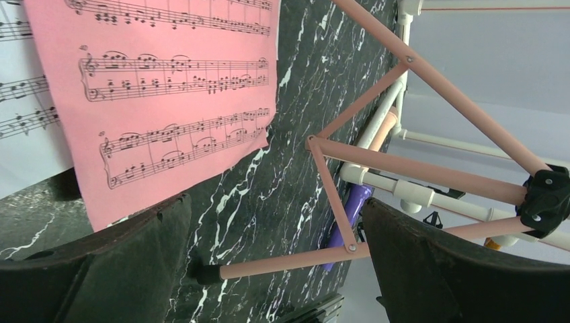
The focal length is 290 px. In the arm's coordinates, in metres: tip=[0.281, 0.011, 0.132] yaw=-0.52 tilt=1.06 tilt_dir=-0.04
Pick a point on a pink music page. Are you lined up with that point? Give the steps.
Pink music page: pixel (160, 68)
Going straight down, the gripper lands at: (147, 153)
Offset right in the picture ≈ 0.028 m
Offset up in the picture ≈ 0.052 m
Picture right, in the arm's axes = (cos(yaw), sin(yaw)) = (cos(-0.52), sin(-0.52)) = (0.868, -0.497)
Picture up, in the arm's axes = (-sin(yaw), cos(yaw)) = (0.497, 0.868)
Move = offset right × picture right + offset up × picture up = 0.028 × (0.868, -0.497) + 0.052 × (0.497, 0.868) = (0.050, 0.031) m
Target = tip + move = (0.281, 0.011) + (0.050, 0.031) = (0.331, 0.042) m
Distance to move = √(0.050² + 0.031²) = 0.059 m
Lined up (within 0.02 m)? 0.059 ≥ 0.02, so no
